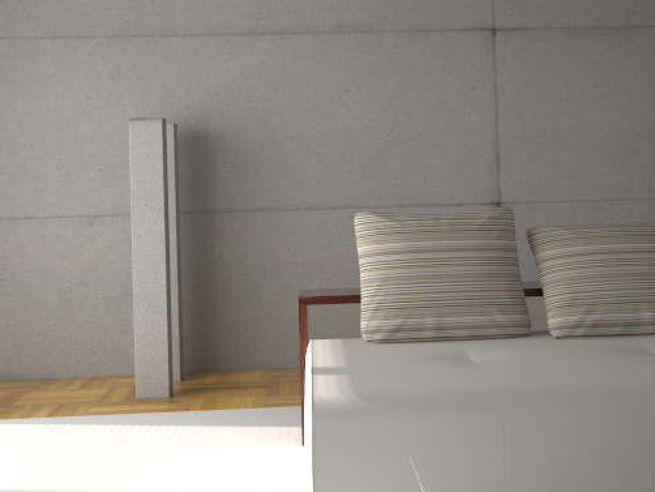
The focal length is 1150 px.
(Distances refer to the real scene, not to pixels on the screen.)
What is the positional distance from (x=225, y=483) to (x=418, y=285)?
4.04ft

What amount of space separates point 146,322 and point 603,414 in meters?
3.64

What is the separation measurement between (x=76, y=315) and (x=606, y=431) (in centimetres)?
477

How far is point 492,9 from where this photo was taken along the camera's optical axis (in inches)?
312

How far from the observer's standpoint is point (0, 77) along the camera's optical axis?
7.91 m

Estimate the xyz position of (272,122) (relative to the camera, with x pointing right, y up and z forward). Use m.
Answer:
(-0.38, 0.86, 7.95)

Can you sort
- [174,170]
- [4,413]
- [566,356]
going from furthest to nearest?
1. [174,170]
2. [4,413]
3. [566,356]

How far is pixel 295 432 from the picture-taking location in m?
5.96

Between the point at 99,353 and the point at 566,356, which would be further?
the point at 99,353

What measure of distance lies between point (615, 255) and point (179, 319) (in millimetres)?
3287

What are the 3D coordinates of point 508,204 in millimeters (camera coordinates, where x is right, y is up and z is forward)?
(1265, 292, 8012)

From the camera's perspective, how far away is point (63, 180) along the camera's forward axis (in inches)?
313

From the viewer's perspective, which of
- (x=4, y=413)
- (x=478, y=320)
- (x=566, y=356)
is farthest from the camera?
(x=4, y=413)

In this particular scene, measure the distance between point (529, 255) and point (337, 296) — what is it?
2.78 meters

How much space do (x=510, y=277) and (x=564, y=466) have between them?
1495 millimetres

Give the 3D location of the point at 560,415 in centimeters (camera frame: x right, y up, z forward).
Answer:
(82, -59, 405)

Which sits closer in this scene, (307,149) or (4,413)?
(4,413)

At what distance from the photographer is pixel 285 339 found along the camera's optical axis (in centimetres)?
803

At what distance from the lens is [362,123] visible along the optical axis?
7.97 metres

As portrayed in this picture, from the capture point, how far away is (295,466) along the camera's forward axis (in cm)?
525

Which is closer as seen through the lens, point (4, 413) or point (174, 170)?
point (4, 413)

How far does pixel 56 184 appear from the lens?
795 centimetres

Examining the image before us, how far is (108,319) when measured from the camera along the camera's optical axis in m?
8.01
